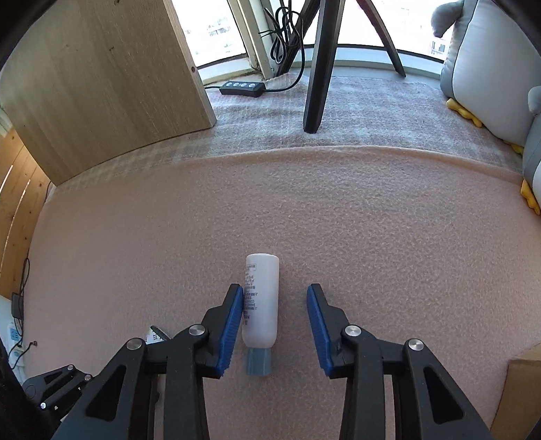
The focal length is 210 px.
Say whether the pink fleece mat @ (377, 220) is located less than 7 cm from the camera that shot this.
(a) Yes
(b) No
(b)

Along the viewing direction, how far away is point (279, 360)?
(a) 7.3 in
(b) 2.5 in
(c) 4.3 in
(c)

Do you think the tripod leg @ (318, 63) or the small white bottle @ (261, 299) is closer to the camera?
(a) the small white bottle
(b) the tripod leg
(a)

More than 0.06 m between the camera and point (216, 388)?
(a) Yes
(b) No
(a)

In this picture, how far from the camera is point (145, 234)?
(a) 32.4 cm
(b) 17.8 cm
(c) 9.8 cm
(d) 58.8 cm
(b)

